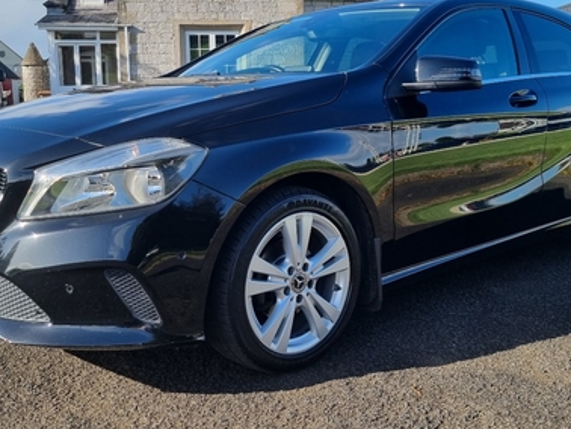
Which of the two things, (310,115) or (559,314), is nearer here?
(310,115)

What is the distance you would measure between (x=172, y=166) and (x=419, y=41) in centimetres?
154

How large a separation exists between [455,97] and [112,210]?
71.5 inches

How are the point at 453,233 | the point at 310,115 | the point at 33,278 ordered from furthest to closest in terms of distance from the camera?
the point at 453,233 → the point at 310,115 → the point at 33,278

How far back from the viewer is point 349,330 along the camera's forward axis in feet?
10.7

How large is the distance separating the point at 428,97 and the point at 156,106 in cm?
129

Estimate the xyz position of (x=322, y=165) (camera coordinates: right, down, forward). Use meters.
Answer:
(0.15, -0.20, 2.78)

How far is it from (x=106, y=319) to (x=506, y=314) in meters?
2.03

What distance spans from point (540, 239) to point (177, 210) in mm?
2508

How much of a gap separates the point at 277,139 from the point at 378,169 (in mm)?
552

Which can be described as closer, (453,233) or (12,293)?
(12,293)

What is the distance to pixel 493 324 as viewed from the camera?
335 cm

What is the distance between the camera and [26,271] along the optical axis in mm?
2371

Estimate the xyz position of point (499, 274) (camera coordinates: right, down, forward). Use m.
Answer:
(1.29, 0.36, 4.22)

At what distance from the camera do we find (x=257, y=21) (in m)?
22.8

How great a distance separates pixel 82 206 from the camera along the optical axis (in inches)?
93.7

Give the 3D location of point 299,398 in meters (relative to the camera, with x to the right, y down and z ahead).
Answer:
(0.05, 0.68, 2.59)

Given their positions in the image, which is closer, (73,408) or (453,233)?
(73,408)

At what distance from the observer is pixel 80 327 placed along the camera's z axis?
2428 millimetres

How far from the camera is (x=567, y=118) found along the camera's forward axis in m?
4.07

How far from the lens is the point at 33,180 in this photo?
7.89ft

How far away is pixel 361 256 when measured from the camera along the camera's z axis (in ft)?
10.0

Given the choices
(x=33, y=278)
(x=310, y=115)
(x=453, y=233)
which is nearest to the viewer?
(x=33, y=278)
